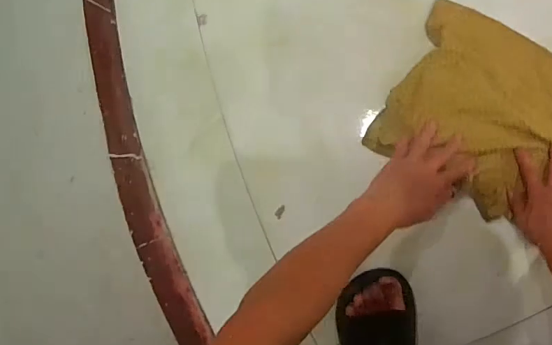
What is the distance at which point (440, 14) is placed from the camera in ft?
1.77

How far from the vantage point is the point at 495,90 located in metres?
0.53

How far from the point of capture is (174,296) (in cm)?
63.9

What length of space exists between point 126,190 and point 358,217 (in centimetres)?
35.6

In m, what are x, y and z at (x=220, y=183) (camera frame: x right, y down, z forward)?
(-0.087, 0.019, 0.654)

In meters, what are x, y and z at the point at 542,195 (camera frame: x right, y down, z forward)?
(0.328, 0.037, 0.463)

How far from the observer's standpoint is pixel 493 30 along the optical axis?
533mm

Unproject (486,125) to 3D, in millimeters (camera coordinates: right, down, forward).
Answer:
(286, -61, 533)

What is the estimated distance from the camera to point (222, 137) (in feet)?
2.14

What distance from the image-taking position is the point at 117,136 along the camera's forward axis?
635 mm

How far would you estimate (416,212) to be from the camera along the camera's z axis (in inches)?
18.94

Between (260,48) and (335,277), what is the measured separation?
0.36 metres

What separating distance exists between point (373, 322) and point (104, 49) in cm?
58.6

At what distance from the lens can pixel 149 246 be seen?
630 mm

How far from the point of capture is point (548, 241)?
16.41 inches

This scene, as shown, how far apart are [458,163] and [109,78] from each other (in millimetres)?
547

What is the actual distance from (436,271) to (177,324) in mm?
397

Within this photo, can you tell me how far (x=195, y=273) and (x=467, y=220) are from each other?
1.404 ft
